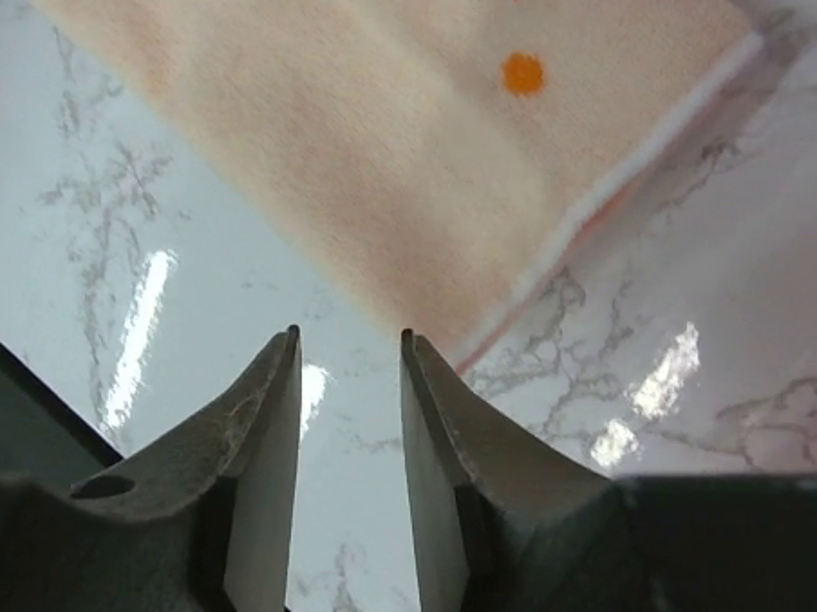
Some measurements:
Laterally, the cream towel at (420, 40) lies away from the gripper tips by two centimetres to the right.
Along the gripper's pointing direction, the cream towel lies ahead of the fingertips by nine centimetres.
